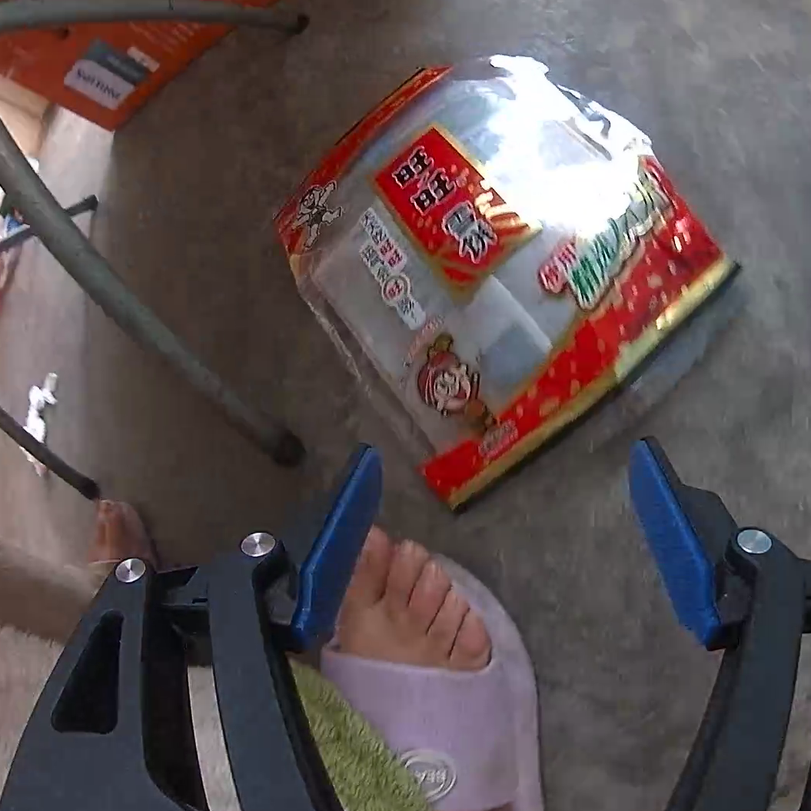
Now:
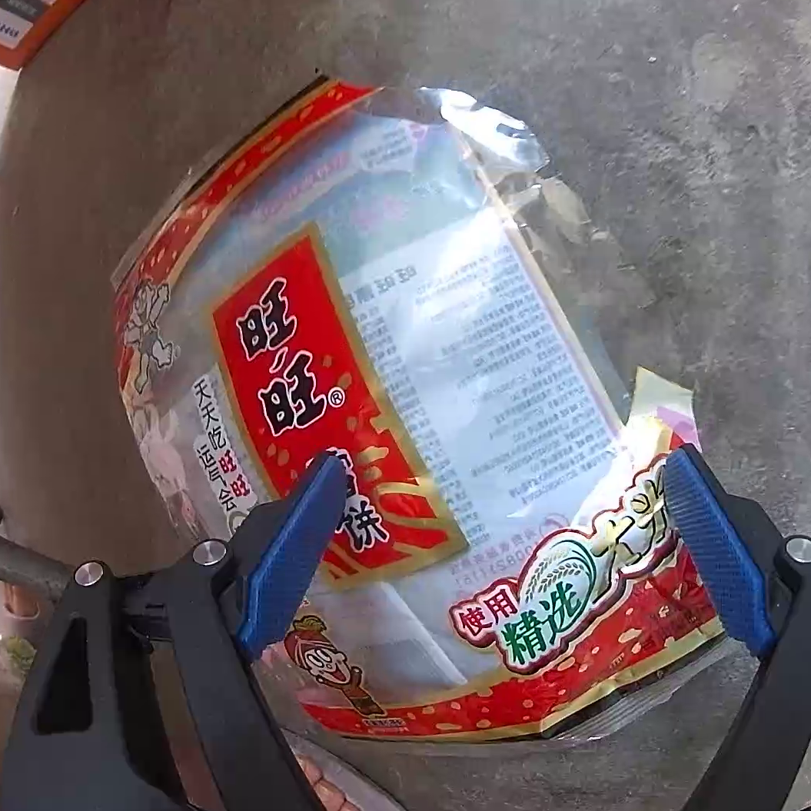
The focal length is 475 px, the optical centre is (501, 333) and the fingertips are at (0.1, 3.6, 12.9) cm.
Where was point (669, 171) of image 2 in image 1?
[608, 78]
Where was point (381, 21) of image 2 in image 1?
[445, 43]
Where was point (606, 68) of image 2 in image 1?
[567, 42]
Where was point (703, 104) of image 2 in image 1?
[621, 46]
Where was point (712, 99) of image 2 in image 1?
[625, 43]
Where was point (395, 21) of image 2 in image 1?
[452, 42]
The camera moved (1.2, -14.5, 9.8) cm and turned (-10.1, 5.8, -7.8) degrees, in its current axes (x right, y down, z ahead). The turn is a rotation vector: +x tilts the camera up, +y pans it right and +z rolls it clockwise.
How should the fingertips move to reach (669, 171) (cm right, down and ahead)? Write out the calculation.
Match in image 1: (608, 78)
Lens distortion: too large to triangulate
Estimated depth ~ 14.2 cm
Right of the camera ~ 5.5 cm
Down from the camera ~ -5.3 cm
From the fingertips = (right, down, depth) - fingertips = (5.5, -5.3, 14.2) - (0.1, 3.6, 12.9) = (5.4, -8.9, 1.3) cm
If I closed now, would that point be between the fingertips? no
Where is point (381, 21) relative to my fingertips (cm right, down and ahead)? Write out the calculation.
Match in image 1: (445, 43)
Lens distortion: too large to triangulate
Estimated depth ~ 16.4 cm
Right of the camera ~ -5.1 cm
Down from the camera ~ -13.2 cm
From the fingertips = (right, down, depth) - fingertips = (-5.1, -13.2, 16.4) - (0.1, 3.6, 12.9) = (-5.2, -16.8, 3.5) cm
If I closed now, would that point be between the fingertips? no
